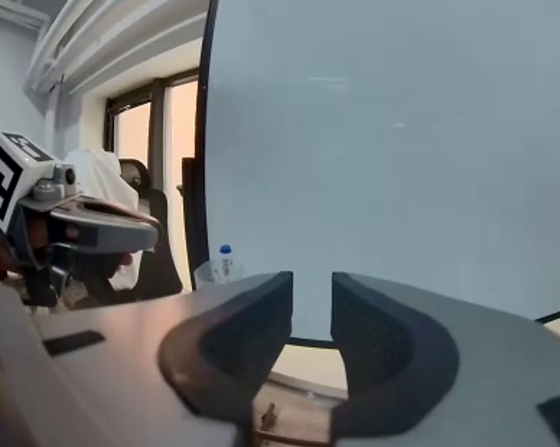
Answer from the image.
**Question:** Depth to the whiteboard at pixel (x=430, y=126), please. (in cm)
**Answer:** It's roughly 23.2 cm from the lens.

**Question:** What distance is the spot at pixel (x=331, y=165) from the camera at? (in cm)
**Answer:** Roughly 28.7 cm from the viewpoint.

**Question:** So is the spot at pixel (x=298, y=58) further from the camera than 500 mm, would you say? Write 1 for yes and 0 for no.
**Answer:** 0

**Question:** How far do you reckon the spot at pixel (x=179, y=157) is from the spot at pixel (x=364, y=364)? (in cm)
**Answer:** Close to 171.0 cm.

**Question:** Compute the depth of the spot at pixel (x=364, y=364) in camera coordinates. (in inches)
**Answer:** 3.6 in or so.

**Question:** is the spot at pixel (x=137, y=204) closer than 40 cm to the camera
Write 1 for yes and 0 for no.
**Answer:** 0

